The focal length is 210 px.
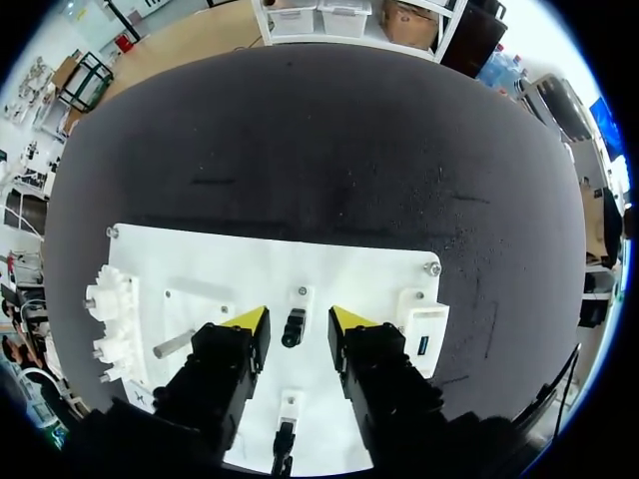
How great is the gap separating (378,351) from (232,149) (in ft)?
0.548

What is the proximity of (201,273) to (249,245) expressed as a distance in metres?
0.042

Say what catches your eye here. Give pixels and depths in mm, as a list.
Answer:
- plug (292, 327): 88 mm
- blue port (422, 346): 99 mm

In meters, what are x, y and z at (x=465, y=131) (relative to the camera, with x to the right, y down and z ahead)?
(0.152, -0.098, 0.143)

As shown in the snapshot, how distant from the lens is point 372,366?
0.068m

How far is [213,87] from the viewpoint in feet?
0.539

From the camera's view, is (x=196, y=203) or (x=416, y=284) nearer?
(x=416, y=284)

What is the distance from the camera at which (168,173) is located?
15.5 cm

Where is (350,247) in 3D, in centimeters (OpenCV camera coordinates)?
(2.7, 0.9, 13.0)

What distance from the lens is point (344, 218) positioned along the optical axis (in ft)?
0.462

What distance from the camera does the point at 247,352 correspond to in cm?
7.7

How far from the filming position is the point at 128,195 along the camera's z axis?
157mm

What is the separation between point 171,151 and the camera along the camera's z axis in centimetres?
15.8

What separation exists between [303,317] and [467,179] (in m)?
0.169

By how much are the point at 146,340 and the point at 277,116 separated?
22.9 centimetres

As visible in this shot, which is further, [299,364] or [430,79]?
[430,79]

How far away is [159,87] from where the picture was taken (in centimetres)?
17.4

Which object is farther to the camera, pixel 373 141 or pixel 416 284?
pixel 373 141
